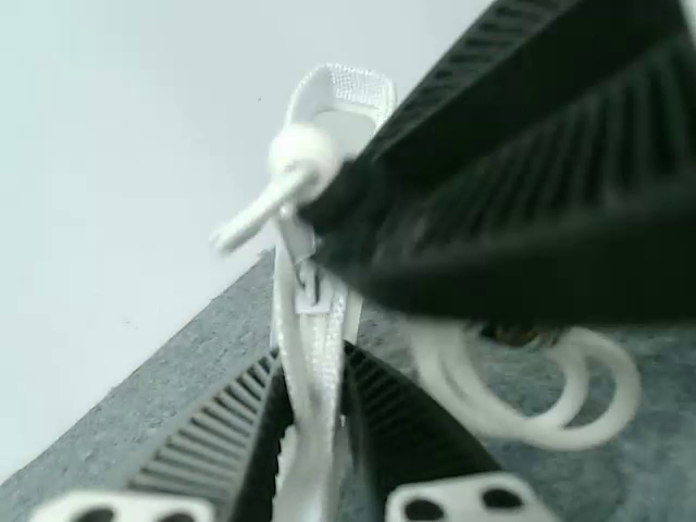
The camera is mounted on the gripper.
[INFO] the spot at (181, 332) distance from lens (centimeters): 41.2
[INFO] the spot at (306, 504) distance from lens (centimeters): 11.3
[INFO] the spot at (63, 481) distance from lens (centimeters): 36.2
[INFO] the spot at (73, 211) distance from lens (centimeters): 40.1
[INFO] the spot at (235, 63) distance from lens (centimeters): 43.0
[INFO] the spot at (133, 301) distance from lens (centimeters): 44.5
